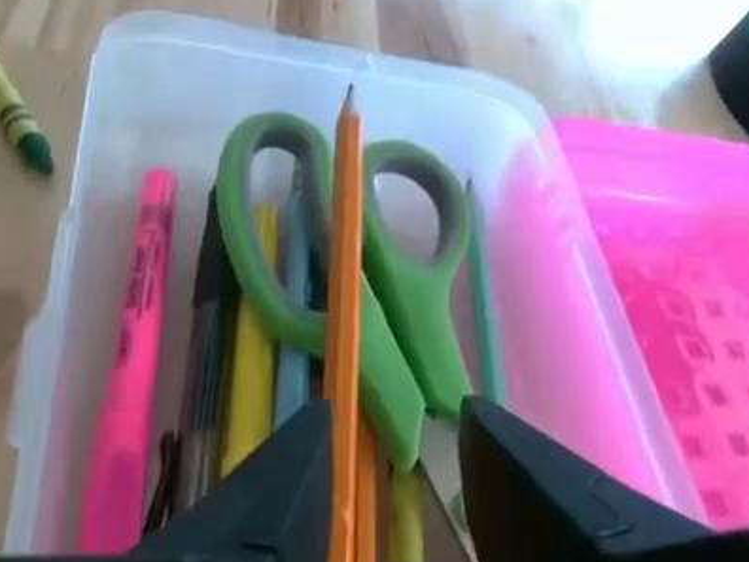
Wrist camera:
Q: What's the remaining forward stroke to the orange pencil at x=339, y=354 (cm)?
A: 1.9
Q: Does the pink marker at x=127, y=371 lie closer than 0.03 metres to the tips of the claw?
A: nope
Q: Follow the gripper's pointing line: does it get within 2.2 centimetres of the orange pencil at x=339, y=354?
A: yep
